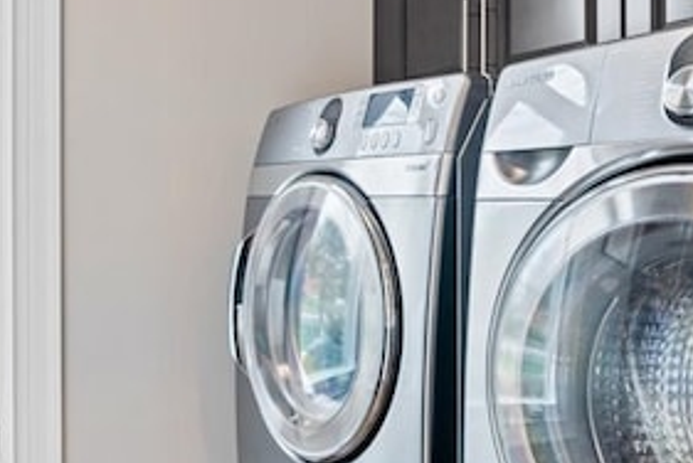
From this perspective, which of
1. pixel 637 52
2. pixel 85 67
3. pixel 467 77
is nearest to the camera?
pixel 637 52

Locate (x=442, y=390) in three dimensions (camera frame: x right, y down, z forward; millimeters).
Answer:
(145, 240, 1306)

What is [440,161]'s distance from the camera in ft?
4.32

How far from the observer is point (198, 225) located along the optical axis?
204 cm

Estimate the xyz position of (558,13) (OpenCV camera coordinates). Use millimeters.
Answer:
(426, -441, 1677)

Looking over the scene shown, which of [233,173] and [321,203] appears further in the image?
[233,173]

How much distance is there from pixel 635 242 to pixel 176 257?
1264mm

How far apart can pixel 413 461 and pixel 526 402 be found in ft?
0.87

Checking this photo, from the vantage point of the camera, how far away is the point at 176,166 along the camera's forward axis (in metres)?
2.00

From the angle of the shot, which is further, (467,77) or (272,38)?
(272,38)

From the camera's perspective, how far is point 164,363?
2.01 meters

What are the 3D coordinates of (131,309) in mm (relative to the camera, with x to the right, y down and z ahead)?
(-498, 177, 1954)

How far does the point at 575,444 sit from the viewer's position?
3.54 feet

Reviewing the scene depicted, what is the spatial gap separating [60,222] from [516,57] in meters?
1.05

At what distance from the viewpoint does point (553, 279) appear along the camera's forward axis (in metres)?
1.08

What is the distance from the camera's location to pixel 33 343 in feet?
5.97

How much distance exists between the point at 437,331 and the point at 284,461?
1.72 ft

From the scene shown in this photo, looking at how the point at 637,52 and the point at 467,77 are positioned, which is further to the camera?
the point at 467,77

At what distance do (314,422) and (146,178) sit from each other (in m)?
0.76

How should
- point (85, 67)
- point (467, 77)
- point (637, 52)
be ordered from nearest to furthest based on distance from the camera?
point (637, 52)
point (467, 77)
point (85, 67)

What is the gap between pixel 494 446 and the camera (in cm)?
117

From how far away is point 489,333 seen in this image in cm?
117

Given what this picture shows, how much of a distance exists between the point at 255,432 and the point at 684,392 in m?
0.99
